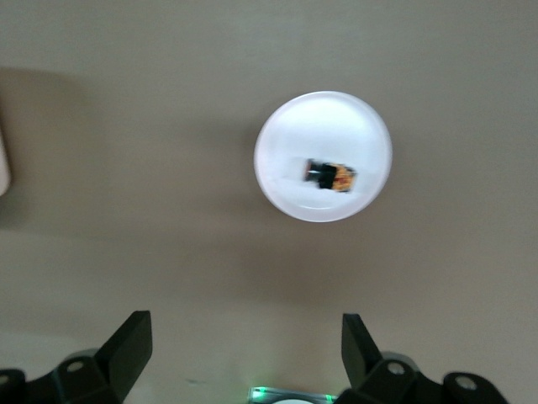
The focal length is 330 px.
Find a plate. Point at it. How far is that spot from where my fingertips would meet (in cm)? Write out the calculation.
Where the fingertips would meet: pixel (249, 321), depth ≈ 16.4 cm
Plate: pixel (329, 128), depth ≈ 44.6 cm
Ahead = object depth - fingertip depth = 44.6 - 16.4 = 28.2 cm
Right of the fingertips ≈ 9.1 cm
Down from the fingertips ≈ -16.2 cm
Total distance = sqrt(ahead^2 + right^2 + down^2) = sqrt(28.2^2 + 9.1^2 + (-16.2)^2) = 33.8 cm
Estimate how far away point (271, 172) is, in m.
0.47
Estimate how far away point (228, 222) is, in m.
0.51
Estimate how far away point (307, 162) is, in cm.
46.4
